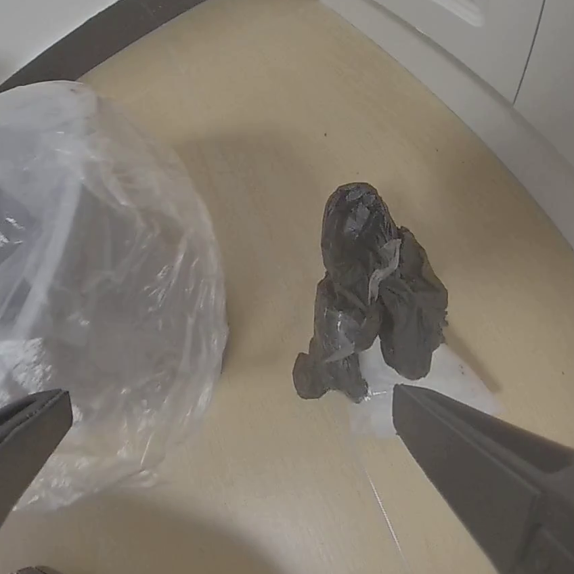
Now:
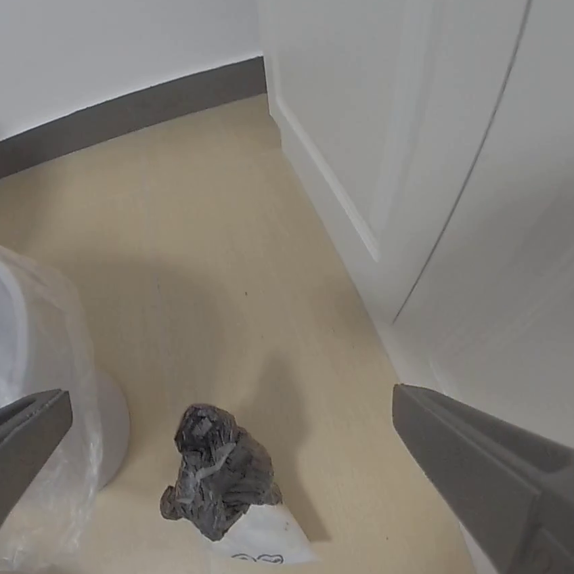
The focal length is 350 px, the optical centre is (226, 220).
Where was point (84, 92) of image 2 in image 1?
out of view
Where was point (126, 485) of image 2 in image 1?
[236, 380]
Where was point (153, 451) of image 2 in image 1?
[264, 323]
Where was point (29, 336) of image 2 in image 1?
[86, 122]
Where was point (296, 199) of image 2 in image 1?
[351, 38]
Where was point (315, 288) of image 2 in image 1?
[402, 113]
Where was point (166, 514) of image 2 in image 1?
[304, 391]
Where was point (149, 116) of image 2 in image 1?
[167, 9]
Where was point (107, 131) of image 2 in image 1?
[125, 36]
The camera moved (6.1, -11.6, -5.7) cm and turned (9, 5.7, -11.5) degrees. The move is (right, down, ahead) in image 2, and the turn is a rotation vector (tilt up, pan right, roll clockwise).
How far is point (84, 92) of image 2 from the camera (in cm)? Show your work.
Match in image 1: out of view, so can't triangulate
Depth: about 67.4 cm
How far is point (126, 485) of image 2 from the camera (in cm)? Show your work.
Match in image 1: (236, 380)
Lens distortion: too large to triangulate
Depth: about 33.7 cm
